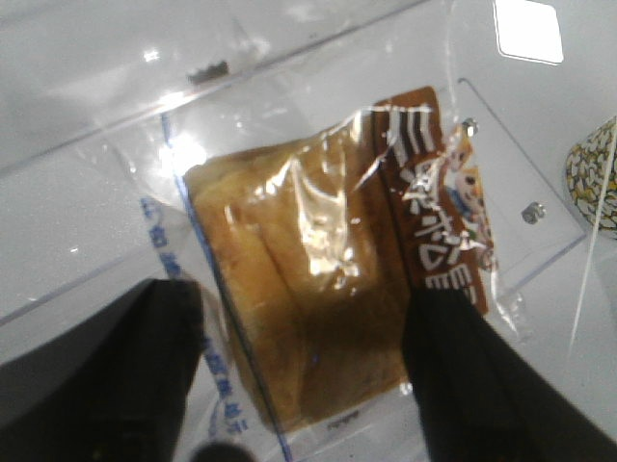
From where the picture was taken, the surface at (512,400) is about 7.7cm away.
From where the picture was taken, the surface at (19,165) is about 26.9cm away.
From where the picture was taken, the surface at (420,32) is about 37.8cm away.
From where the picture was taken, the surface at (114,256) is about 26.3cm away.
